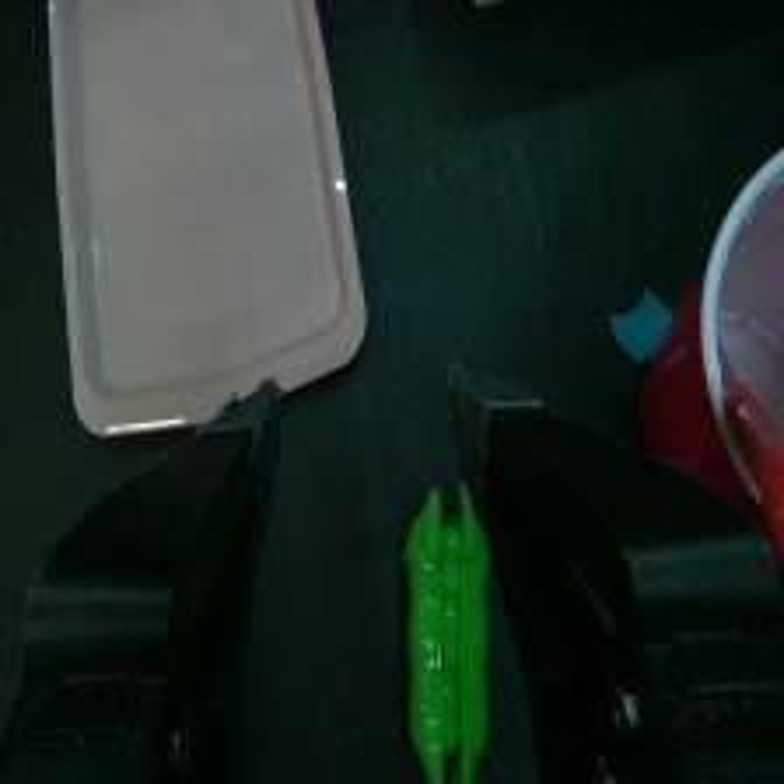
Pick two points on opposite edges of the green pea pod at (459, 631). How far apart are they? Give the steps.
Physical size ≈ 3.1 cm
Endpoints: (411, 631), (488, 631)
Size in the image = 488 - 411 = 77 px
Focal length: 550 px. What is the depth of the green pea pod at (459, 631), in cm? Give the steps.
Depth = focal length · physical size / size in the image = 550 · 3.1 / 77 = 22.1 cm
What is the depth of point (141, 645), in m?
0.07
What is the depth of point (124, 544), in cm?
8.0
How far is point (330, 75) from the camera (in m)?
0.32
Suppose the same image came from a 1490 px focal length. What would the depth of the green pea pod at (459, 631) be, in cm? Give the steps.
Depth = focal length · physical size / size in the image = 1490 · 3.1 / 77 = 60.0 cm
